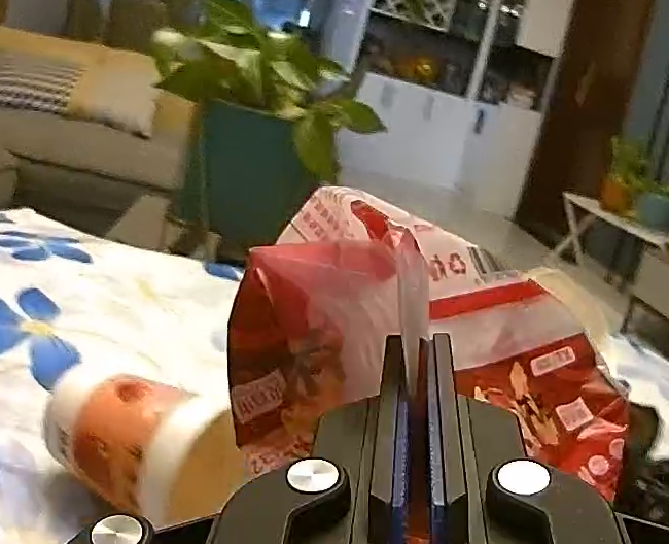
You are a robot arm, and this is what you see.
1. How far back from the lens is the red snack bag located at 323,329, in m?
roughly 0.136 m
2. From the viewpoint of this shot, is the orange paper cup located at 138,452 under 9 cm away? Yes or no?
no
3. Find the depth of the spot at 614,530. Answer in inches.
roughly 2.8 in
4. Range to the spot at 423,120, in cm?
roughly 479.8 cm
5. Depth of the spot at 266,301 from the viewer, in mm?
roughly 138 mm
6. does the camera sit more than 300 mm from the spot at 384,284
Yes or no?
no
